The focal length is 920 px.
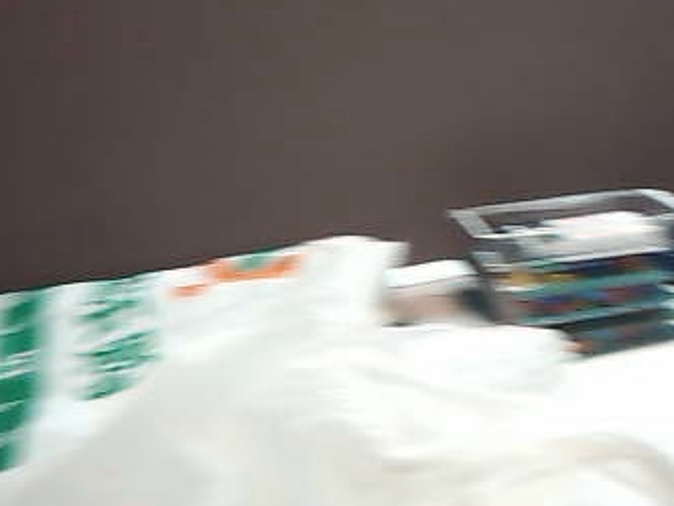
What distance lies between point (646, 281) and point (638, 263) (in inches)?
0.88

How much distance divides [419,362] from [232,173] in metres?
0.526

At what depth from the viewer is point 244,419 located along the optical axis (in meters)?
0.291

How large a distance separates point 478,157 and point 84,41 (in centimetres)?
35.0

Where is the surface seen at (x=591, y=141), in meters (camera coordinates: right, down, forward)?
(0.243, -0.107, 0.867)

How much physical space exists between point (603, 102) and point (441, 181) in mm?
177

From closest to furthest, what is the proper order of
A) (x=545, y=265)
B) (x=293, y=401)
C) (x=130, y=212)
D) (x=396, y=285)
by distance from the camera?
1. (x=293, y=401)
2. (x=545, y=265)
3. (x=130, y=212)
4. (x=396, y=285)

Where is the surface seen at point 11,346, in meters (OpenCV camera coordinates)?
(-0.124, 0.036, 0.364)

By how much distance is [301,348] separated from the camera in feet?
0.959

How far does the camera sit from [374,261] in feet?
1.024

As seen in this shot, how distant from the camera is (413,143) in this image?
0.818 metres

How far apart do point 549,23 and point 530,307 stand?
11.42 inches

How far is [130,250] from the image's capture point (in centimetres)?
77.5

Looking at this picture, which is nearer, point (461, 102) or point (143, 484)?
point (143, 484)

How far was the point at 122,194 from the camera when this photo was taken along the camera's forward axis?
761mm

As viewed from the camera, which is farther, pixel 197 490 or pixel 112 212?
pixel 112 212

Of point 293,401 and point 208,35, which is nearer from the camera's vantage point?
point 293,401

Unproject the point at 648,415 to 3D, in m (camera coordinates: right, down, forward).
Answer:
(0.195, 0.102, 0.566)

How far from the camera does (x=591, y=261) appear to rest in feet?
2.313

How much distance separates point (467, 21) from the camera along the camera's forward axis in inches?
31.53

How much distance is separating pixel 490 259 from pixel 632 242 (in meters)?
0.112

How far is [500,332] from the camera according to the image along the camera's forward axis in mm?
502

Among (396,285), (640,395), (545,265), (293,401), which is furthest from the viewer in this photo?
(396,285)
